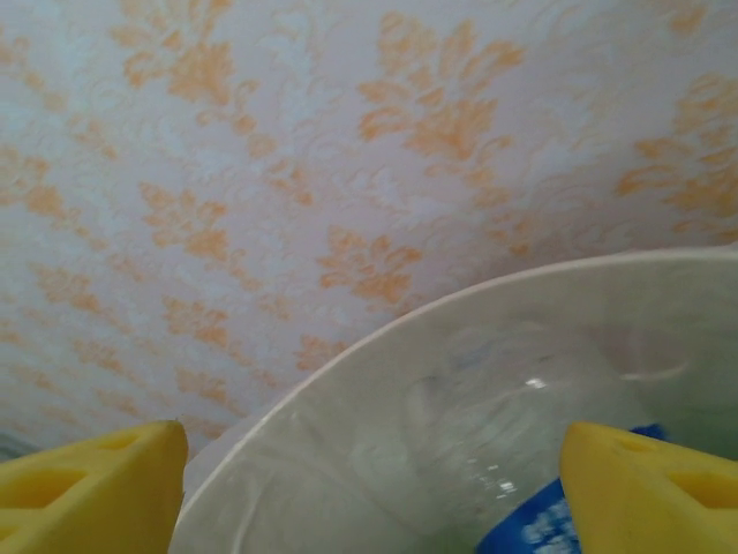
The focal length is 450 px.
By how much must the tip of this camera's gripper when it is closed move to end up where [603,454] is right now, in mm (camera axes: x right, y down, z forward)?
(40, -4, -16)

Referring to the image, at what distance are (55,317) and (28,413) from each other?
1.017ft

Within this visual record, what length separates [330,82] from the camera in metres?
0.157

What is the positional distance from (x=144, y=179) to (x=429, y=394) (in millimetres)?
163

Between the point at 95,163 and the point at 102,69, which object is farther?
the point at 95,163

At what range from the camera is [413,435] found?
18.3 cm

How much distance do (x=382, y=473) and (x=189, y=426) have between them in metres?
0.328

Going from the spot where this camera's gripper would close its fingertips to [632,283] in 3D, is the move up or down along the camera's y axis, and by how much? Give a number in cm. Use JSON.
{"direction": "up", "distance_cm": 3.2}

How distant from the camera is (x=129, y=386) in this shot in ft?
1.336

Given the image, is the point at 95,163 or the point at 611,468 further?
the point at 95,163

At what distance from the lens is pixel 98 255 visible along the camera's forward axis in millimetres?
267

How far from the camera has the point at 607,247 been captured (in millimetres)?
180

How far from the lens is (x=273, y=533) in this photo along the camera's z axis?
0.553 ft

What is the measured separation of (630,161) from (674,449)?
4.25 inches

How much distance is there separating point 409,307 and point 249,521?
0.121 metres

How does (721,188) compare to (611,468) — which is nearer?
(611,468)

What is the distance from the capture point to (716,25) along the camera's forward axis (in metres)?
0.121

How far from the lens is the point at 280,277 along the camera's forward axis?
24.3cm

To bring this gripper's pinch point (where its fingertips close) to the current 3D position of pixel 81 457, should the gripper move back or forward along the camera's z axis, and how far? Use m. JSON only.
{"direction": "back", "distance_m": 0.020}

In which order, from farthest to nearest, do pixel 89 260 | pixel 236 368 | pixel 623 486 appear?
pixel 236 368
pixel 89 260
pixel 623 486

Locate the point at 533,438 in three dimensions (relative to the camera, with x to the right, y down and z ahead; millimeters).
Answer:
(66, 68, 186)

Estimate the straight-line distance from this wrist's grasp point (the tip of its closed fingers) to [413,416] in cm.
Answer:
9.0

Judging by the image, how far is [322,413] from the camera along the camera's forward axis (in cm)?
16.7

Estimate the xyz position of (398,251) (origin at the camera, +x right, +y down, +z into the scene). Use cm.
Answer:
(1.1, -1.0, 20.8)

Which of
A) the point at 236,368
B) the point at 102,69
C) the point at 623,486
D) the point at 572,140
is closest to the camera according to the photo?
the point at 623,486

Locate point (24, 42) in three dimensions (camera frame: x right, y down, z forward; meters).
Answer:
(-0.135, -0.089, 0.173)
